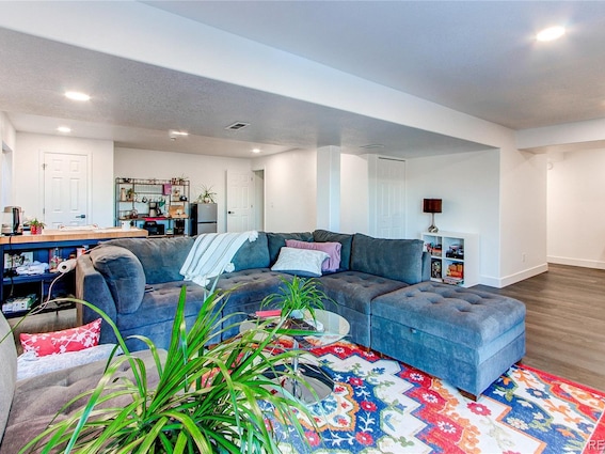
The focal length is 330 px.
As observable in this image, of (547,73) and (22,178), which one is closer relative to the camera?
(547,73)

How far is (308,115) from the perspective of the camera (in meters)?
3.30

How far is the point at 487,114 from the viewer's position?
4328mm

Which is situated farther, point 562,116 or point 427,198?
point 427,198

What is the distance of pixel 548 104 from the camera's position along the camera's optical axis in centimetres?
381

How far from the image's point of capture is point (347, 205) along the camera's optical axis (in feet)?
19.6

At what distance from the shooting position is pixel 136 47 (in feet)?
6.81

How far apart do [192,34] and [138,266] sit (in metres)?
1.79

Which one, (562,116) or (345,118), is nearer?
(345,118)

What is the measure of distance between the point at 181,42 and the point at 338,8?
41.1 inches

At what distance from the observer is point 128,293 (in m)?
2.66

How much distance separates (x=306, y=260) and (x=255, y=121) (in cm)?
160

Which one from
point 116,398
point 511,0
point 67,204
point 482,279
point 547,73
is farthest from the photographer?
point 67,204

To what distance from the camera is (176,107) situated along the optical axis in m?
3.06

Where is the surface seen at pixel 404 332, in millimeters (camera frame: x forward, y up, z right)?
(2503, -801, 780)

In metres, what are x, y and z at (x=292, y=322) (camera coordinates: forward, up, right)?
(2.24, -0.64, -0.06)

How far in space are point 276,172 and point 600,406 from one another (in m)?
6.72

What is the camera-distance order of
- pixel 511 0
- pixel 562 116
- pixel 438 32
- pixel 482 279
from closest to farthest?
pixel 511 0, pixel 438 32, pixel 562 116, pixel 482 279

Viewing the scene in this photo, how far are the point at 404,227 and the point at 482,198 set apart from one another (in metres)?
1.57

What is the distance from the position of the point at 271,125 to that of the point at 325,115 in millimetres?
734

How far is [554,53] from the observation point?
2.60 meters

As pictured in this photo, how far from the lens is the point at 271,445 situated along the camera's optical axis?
24.5 inches

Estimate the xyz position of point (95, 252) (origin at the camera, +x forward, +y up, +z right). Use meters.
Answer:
(3.02, -0.23, -1.82)
